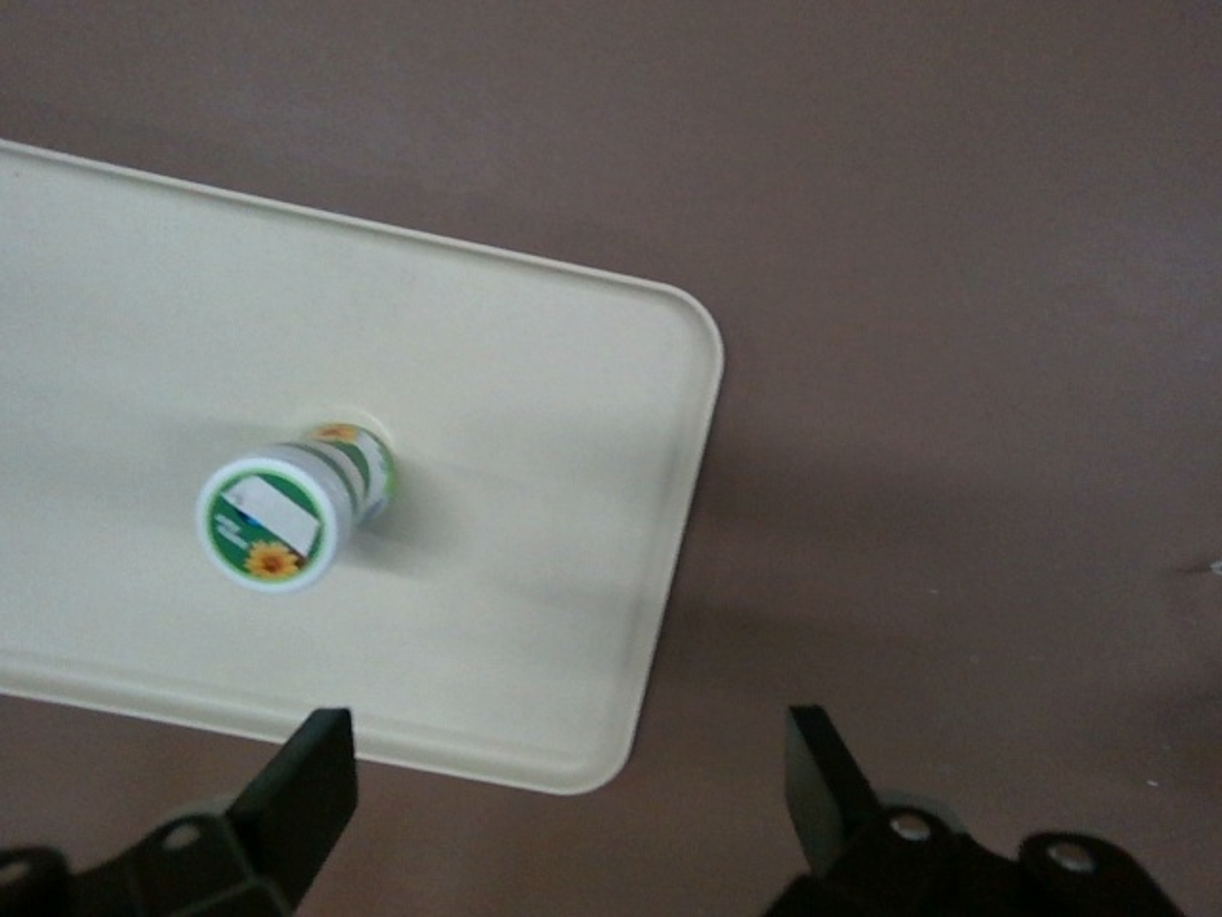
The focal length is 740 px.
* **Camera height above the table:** 13.9 in.
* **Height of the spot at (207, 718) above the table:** 0.0 in.
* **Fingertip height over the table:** 8.4 in.
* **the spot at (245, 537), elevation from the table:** 3.4 in.
